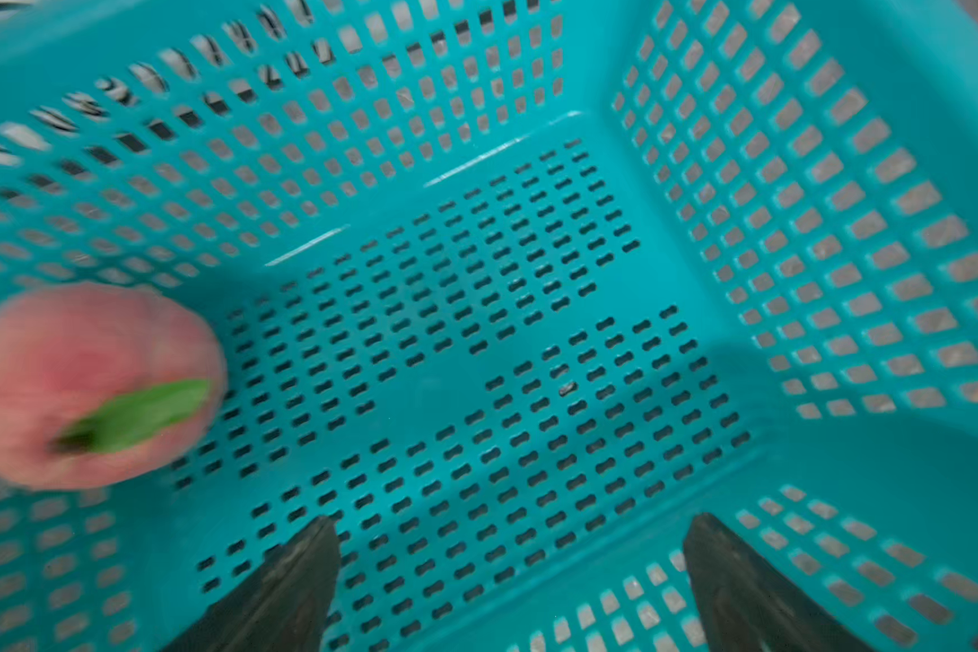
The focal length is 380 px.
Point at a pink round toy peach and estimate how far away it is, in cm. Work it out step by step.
Position in the image: (88, 385)
Edge pixels: (99, 284), (99, 487)
Size in the image = 487 - 284 = 203 px
Actual size ~ 7.4 cm
Depth = focal length * actual size / size in the image = 380 * 7.4 / 203 = 13.9 cm
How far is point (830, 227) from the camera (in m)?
0.133
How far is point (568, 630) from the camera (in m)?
0.148
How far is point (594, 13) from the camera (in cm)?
17.0
